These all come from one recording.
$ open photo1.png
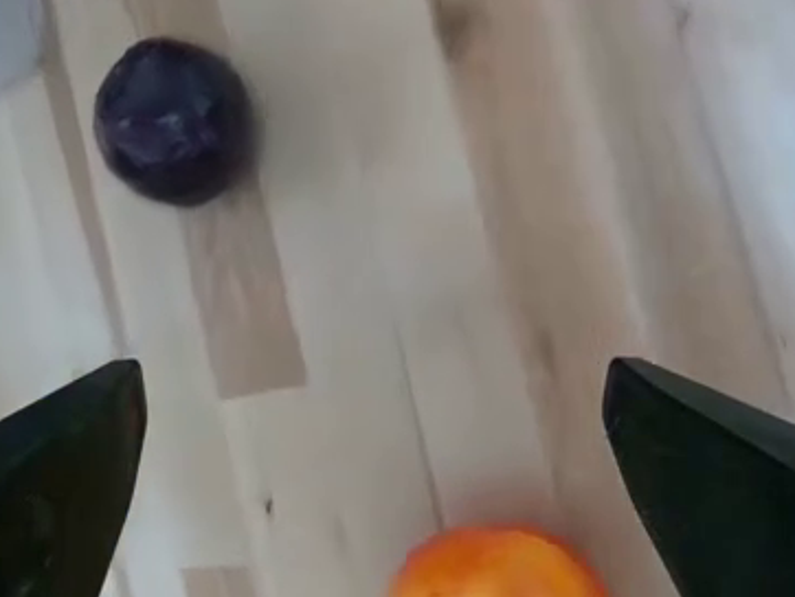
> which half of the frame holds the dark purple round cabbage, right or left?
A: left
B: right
A
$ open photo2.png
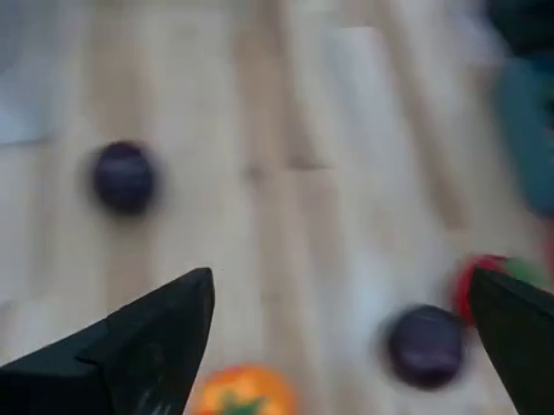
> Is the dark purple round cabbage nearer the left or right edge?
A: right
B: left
A
